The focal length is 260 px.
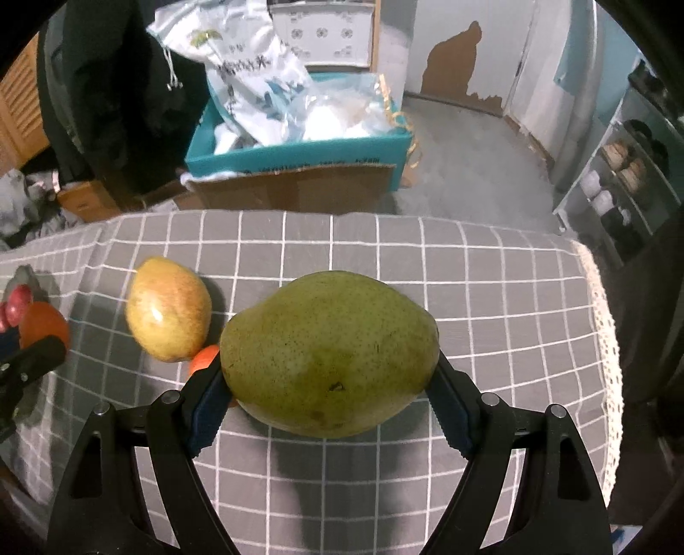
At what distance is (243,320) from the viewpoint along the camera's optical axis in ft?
0.298

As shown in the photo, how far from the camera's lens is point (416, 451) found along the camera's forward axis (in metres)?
0.159

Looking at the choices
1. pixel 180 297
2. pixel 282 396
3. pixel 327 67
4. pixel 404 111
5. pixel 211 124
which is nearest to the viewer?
pixel 282 396

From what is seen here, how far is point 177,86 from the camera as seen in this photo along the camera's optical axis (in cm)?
29.2

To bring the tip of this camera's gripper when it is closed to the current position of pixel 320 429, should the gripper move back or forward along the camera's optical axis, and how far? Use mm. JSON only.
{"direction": "back", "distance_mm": 53}

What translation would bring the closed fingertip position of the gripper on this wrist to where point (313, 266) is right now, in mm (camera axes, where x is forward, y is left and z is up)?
(89, 15, 45)

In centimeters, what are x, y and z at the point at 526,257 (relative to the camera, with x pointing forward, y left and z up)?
(20.7, -19.3, 1.9)

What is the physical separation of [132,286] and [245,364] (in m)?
0.140

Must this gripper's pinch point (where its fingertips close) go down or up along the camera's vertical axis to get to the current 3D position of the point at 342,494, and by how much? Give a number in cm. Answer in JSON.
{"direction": "down", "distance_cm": 12.2}

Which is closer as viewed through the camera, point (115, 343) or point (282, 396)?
point (282, 396)

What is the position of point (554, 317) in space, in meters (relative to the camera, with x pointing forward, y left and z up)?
(0.190, -0.223, -0.041)

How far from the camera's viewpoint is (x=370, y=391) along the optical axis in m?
0.074

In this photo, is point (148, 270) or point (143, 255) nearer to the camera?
point (148, 270)

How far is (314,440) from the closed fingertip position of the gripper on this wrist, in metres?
0.092

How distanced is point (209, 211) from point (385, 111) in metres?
0.270

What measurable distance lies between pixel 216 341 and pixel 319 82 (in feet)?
1.227

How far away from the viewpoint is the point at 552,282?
7.81 inches

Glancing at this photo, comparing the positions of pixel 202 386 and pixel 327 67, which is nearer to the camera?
pixel 202 386

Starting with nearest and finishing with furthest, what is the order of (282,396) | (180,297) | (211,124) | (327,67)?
(282,396) < (180,297) < (211,124) < (327,67)

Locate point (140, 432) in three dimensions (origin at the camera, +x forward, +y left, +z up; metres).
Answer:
(0.055, 0.060, -0.049)

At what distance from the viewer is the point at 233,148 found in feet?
1.297

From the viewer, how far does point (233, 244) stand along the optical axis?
222 mm

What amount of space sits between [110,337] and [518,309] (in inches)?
15.12

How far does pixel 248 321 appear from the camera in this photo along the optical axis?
0.289 ft

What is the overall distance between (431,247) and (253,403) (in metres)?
0.192

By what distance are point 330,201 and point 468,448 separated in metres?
0.430

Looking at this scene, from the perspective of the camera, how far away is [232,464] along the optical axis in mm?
151
